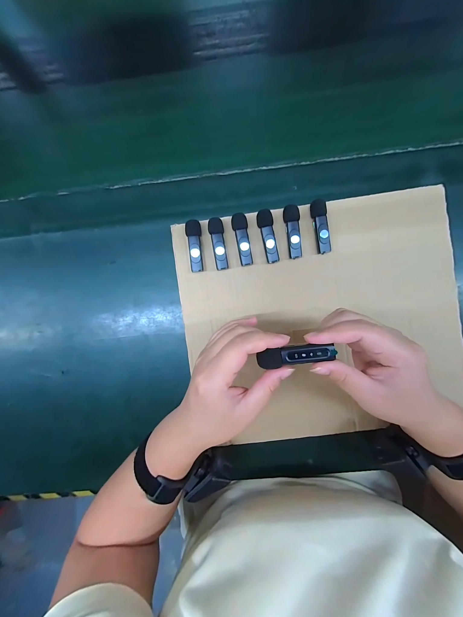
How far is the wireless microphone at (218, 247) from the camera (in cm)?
28.6
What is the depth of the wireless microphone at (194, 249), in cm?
28.8
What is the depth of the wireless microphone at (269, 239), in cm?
28.3
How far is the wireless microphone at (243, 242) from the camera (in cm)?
28.5
